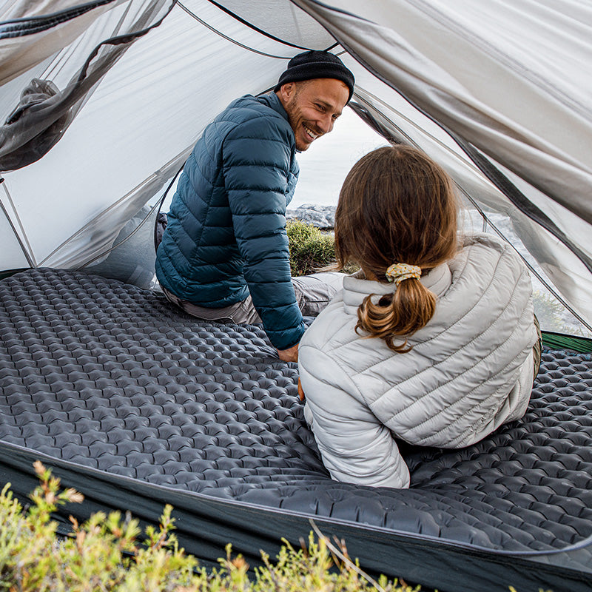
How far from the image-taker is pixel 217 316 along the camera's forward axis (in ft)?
7.46

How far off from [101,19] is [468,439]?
160 cm

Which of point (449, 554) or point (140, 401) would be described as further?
point (140, 401)

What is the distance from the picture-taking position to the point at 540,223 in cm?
132

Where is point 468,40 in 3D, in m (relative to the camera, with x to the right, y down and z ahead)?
(0.34, -0.50, 1.13)

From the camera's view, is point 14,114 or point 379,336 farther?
point 14,114

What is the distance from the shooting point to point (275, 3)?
2.12 m

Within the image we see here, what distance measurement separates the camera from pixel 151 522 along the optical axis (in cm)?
122

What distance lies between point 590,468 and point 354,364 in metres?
0.65

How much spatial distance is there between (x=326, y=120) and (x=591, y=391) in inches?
47.6

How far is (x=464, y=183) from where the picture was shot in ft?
7.31

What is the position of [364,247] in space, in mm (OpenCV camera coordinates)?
(135, -96, 1147)

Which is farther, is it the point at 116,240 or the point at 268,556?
the point at 116,240

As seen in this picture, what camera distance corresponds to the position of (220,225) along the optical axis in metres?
2.01

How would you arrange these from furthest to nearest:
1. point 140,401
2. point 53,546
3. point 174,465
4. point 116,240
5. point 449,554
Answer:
point 116,240
point 140,401
point 174,465
point 449,554
point 53,546

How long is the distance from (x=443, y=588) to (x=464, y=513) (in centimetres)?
15

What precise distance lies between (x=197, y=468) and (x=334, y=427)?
0.36 meters

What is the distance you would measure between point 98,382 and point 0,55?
0.89 meters

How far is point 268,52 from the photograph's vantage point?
248cm

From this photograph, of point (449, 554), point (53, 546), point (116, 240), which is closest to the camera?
point (53, 546)

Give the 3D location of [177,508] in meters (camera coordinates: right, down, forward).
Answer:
(-0.24, 0.44, 1.20)

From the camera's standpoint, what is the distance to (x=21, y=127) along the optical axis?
1.74 meters

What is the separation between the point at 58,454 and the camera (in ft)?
4.33
